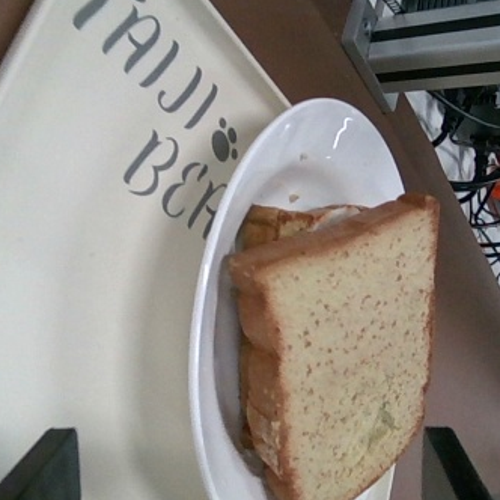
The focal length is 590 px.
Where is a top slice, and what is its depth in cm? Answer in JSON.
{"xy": [345, 371], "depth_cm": 26.3}
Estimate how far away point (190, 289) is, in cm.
25.2
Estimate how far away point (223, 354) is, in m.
0.26
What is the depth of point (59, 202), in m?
0.19
